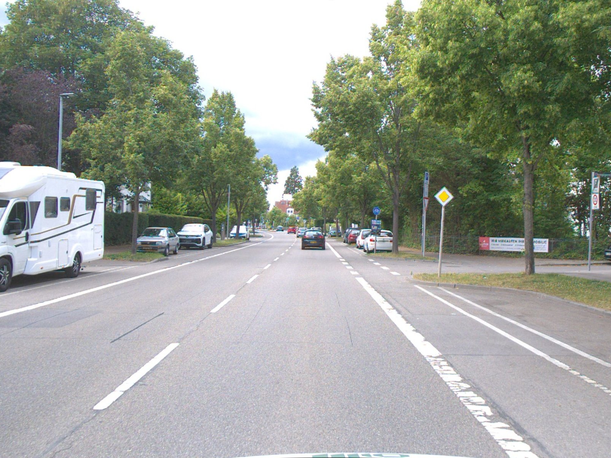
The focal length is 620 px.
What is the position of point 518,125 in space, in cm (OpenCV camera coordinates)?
(641, -297, 1834)

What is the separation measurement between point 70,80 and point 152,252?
40.4 feet

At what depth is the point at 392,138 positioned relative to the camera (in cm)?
3087

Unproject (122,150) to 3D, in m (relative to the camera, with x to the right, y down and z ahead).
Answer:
(-8.01, -3.25, 27.24)

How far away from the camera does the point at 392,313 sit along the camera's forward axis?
1138 centimetres

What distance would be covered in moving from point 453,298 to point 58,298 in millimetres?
8587

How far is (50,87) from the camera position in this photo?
29767 millimetres

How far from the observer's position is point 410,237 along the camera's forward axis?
157 ft

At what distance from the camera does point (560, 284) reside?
15986 mm

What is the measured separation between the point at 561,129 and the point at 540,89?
1336 mm

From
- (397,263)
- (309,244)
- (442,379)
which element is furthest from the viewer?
(309,244)

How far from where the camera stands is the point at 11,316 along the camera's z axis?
1051 centimetres

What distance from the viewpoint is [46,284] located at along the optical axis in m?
16.2

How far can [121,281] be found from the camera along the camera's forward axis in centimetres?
1728

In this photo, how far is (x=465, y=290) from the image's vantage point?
51.9 feet

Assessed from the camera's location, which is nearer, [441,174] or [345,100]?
[345,100]

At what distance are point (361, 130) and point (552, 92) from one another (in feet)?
55.2

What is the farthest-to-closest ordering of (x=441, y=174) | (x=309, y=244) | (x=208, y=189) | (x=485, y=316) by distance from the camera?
(x=208, y=189) > (x=309, y=244) > (x=441, y=174) > (x=485, y=316)

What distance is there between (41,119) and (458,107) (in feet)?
67.7

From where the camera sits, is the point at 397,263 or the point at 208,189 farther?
the point at 208,189

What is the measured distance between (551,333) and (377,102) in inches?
884

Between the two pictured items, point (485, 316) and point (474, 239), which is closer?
point (485, 316)

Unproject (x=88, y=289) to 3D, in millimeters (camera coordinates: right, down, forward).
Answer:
(-5262, 1385, 15140)
